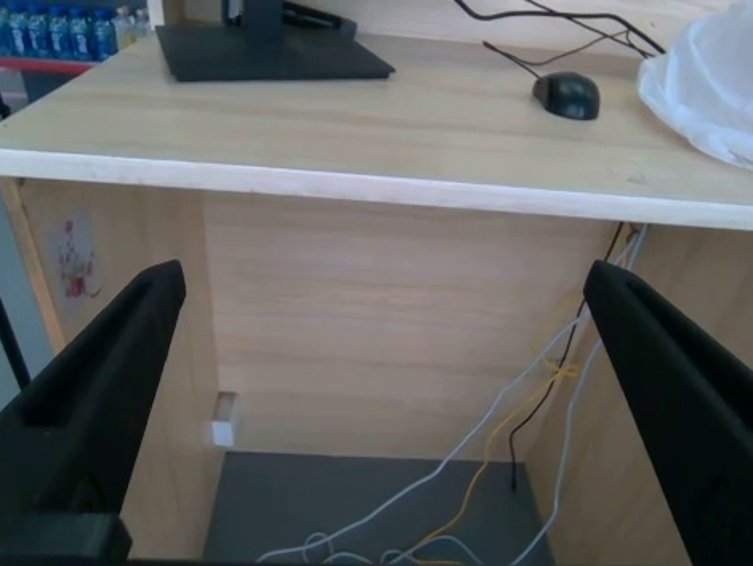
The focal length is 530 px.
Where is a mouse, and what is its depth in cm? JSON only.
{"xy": [566, 90], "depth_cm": 49.8}
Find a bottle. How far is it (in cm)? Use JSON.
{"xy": [82, 53], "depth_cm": 170.8}
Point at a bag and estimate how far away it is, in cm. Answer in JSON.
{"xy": [752, 88], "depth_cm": 41.3}
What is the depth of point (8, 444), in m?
0.075
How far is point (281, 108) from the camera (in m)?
0.437
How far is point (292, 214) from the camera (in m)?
0.886
